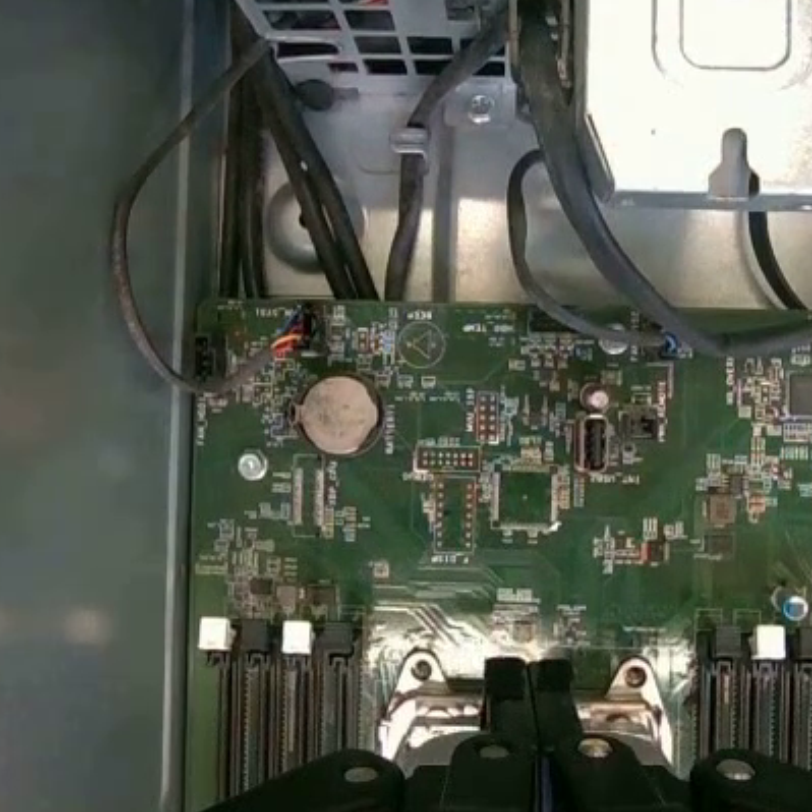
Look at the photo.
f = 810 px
Prompt: Work out how far the coin battery is from the camera's viewpoint.
Response: 0.207 meters.

Prompt: would the coin battery be more than 0.04 meters across
Reply YES or NO.
Response: NO.

Prompt: Which is closest to the camera between the board and the steel drive cage?
Response: The steel drive cage.

Prompt: Please estimate how far the board near [652, 497] lies from the coin battery near [340, 414].
Response: 0.083 meters.

